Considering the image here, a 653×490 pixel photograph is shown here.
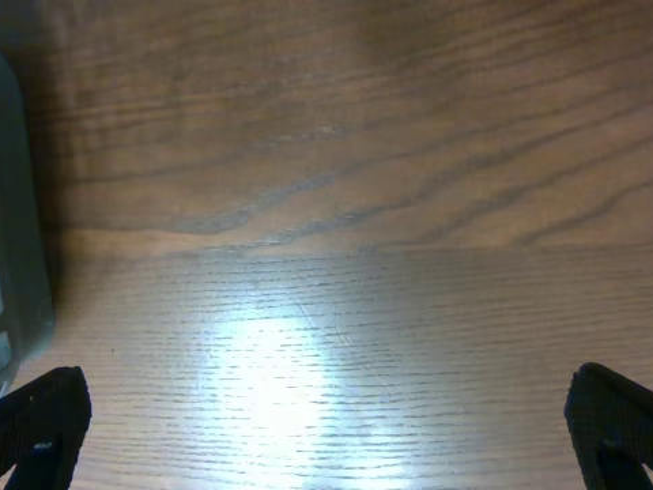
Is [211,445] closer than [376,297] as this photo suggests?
No

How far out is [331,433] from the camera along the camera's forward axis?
0.26 metres

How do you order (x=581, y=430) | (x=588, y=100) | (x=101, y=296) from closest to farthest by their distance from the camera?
(x=581, y=430) → (x=588, y=100) → (x=101, y=296)

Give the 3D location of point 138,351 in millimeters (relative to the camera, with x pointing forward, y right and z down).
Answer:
(274, -117, 66)

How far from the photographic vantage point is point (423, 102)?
217 millimetres

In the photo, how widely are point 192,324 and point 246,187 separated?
90 millimetres

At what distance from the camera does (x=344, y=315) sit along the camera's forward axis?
0.25 meters

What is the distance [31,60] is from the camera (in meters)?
0.25

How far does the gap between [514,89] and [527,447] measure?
0.19 meters

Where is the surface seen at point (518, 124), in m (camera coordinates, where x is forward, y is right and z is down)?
(0.211, 0.093, -0.058)

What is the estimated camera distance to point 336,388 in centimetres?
25.6

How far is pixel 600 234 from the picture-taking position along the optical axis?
0.706ft

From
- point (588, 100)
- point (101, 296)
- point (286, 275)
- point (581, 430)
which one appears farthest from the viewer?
point (101, 296)

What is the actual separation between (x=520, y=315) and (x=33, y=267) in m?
0.27

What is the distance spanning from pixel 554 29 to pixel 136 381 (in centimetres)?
30.2

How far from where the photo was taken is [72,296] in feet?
0.90

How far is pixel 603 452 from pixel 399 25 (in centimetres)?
19.6

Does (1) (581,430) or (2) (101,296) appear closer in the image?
(1) (581,430)

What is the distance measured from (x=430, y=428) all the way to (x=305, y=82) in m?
0.20

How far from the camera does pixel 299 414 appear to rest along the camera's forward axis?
264 millimetres

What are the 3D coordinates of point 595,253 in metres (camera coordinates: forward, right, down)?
(0.217, 0.134, 0.004)

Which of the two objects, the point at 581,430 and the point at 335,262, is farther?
the point at 335,262

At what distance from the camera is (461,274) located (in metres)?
0.23
